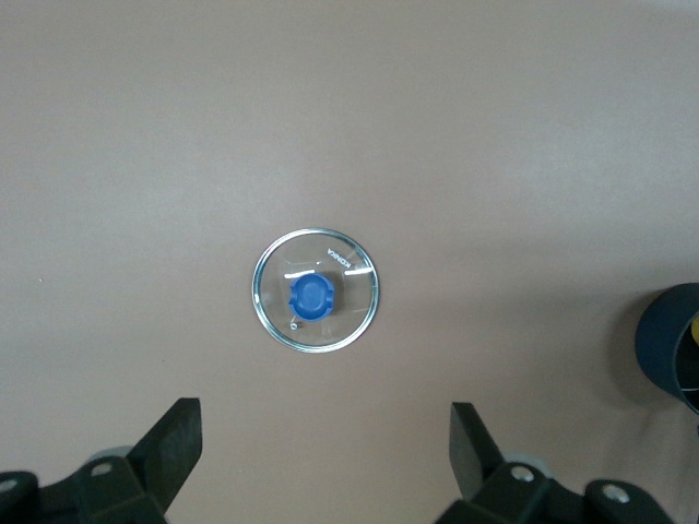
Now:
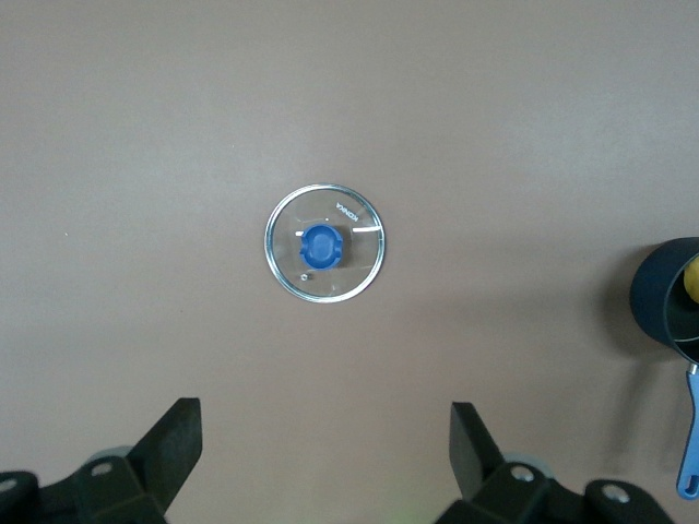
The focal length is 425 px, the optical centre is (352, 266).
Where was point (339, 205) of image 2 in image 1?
[330, 251]
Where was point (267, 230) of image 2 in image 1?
[254, 277]
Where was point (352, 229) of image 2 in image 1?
[344, 273]
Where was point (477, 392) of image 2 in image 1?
hidden
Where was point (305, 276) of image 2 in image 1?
[294, 325]
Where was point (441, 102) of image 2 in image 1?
[437, 144]
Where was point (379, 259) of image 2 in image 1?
[373, 306]
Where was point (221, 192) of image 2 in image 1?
[206, 236]
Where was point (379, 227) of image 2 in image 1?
[372, 269]
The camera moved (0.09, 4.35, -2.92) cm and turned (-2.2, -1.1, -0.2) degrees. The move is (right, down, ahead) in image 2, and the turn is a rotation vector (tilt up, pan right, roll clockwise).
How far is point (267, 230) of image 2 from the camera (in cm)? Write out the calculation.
Same point in image 1: (254, 277)
Lens distortion: small
Without the rotation = (254, 277) rotated by (2.2, 1.1, 0.2) degrees = (263, 260)
Shift in y = 260 − 230 = 30 px
Pixels from centre = 260 − 266 = -6 px
Depth = (focal length × move down − pixels from centre × move ahead) / shift = (425 × 4.35 − (-6) × (-2.92)) / 30 = (1848.75 − 17.52) / 30 = 1831.23 / 30 = 61.0 cm
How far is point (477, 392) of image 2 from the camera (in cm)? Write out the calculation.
Same point in image 1: hidden, so can't triangulate
Depth ≈ 63.9 cm
